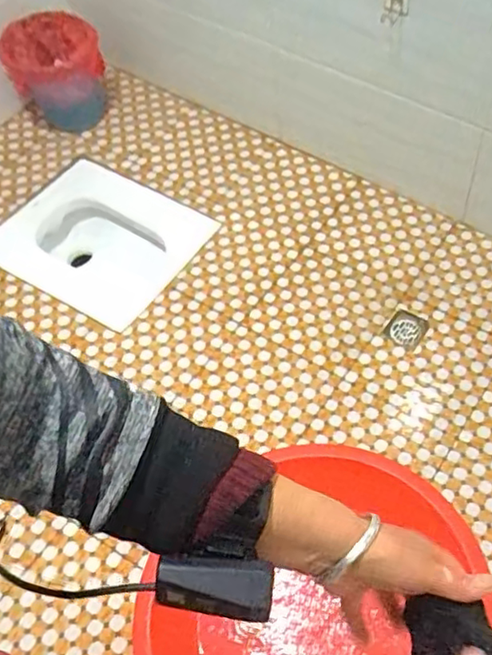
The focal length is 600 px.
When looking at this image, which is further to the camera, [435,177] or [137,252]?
[137,252]

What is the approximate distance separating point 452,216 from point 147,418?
1.42m

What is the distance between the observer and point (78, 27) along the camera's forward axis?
1.92 m

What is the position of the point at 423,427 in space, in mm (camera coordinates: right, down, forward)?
(399, 224, 1299)

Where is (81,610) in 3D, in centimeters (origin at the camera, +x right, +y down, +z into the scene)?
(-31.3, 54.2, 113.8)

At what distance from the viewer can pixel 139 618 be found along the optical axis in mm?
980

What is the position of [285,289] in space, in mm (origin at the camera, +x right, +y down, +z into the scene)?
(108, -90, 1588)

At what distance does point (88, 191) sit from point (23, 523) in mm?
1002

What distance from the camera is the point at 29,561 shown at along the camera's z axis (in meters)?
1.24

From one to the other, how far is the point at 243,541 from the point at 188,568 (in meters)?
0.04

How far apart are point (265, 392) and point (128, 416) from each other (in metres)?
0.21

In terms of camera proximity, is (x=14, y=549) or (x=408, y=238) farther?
(x=408, y=238)

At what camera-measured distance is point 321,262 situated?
161.0cm

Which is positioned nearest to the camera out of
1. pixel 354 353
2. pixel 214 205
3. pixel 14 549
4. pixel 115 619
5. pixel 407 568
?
pixel 407 568

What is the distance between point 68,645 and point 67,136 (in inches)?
57.04

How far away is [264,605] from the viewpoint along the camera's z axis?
1.110 feet

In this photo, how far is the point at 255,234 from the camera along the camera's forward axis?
1704 millimetres

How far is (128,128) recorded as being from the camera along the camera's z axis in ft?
6.64

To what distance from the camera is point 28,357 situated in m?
0.34

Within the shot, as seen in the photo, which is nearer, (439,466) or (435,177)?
(439,466)

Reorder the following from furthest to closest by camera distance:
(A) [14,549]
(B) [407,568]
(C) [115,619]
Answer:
(A) [14,549], (C) [115,619], (B) [407,568]

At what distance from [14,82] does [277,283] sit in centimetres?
95.0

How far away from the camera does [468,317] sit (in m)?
1.45
